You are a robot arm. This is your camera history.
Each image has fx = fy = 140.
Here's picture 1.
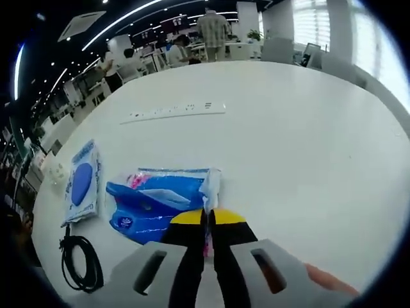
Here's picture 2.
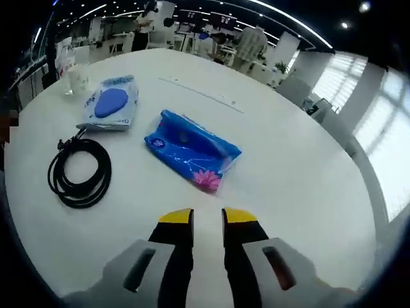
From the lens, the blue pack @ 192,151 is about 20.0 centimetres away.
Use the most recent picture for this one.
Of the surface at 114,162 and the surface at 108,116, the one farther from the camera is the surface at 108,116.
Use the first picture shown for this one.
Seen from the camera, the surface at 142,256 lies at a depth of 4.7 centimetres.
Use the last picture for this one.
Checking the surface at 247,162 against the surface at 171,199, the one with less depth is the surface at 171,199.
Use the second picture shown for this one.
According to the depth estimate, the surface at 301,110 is 78.1 centimetres from the camera.
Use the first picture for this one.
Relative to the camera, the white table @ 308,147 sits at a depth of 17.5 centimetres.
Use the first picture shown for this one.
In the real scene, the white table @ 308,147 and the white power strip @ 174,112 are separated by 28.3 centimetres, point to point.
